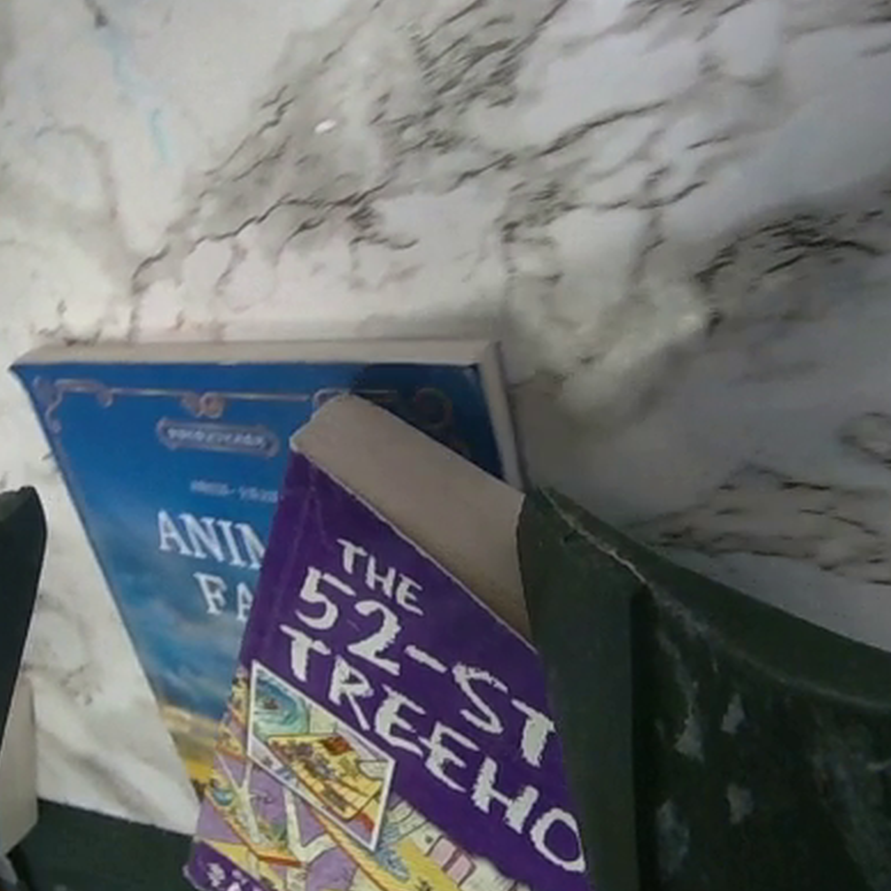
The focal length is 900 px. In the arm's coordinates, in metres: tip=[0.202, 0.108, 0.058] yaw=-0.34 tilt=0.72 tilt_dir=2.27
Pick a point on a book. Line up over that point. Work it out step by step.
Book: at (171, 435)
Going straight down, the gripper lands at: (335, 461)
Gap right in the picture ≈ -0.062 m
Gap up in the picture ≈ -0.027 m (as if seen from straight overhead; perspective puts the point's pixel above the landing spot)
Picture right, in the arm's axes = (cos(yaw), sin(yaw)) = (cos(-0.34), sin(-0.34)) = (0.943, -0.333)
Picture up, in the arm's axes = (-sin(yaw), cos(yaw)) = (0.333, 0.943)
Move = gap right × picture right + gap up × picture up = -0.062 × (0.943, -0.333) + (-0.027) × (0.333, 0.943) = (-0.067, -0.005) m
New position = tip + move = (0.202, 0.108) + (-0.067, -0.005) = (0.135, 0.103) m
Length of the move = √((-0.067)² + (-0.005)²) = 0.067 m
Lined up before moving (within 0.02 m)? 0.067 ≥ 0.02, so no
